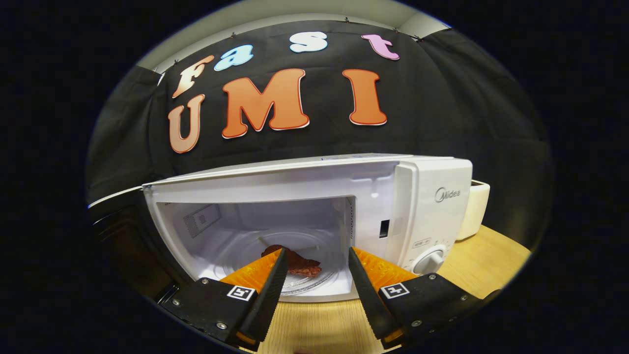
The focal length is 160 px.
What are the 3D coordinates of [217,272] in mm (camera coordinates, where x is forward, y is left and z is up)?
(211, 194, -203)

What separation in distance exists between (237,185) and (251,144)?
1.552 ft

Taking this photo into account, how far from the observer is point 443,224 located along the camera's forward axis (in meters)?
0.110

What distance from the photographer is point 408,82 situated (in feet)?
1.638

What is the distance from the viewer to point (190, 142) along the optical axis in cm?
52.7

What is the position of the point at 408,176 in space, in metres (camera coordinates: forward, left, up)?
(0.107, -0.072, 0.004)

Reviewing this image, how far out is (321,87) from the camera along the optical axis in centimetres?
50.3

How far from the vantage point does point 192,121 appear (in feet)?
1.656

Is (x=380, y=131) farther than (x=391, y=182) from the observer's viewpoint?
Yes

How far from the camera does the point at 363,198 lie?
0.437ft

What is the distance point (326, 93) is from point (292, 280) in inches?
25.26

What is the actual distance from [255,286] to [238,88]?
71.7 centimetres

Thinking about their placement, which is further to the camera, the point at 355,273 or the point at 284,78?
the point at 284,78

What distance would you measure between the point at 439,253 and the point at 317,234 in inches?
11.25

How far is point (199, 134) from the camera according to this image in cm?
52.0

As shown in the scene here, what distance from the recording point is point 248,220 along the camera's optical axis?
0.397 m

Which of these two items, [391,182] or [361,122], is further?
[361,122]
